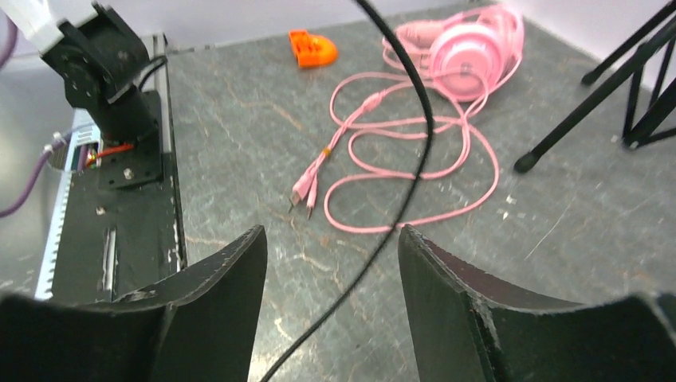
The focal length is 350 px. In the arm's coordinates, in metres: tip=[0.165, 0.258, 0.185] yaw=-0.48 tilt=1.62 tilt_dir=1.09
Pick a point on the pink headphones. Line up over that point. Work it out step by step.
Pink headphones: at (465, 52)
Going straight down, the gripper lands at: (333, 357)
Gap right in the picture ≈ 0.171 m
Gap up in the picture ≈ 0.351 m
Picture right, in the arm's axes = (cos(yaw), sin(yaw)) = (cos(-0.48), sin(-0.48)) = (0.887, -0.462)
Picture up, in the arm's axes = (-sin(yaw), cos(yaw)) = (0.462, 0.887)
Move = gap right · picture right + gap up · picture up = 0.171 · (0.887, -0.462) + 0.351 · (0.462, 0.887) = (0.314, 0.232) m
Target = tip + move = (0.165, 0.258) + (0.314, 0.232) = (0.479, 0.490) m
Distance to move = √(0.314² + 0.232²) = 0.390 m
Already lined up (within 0.02 m)? 0.390 ≥ 0.02, so no
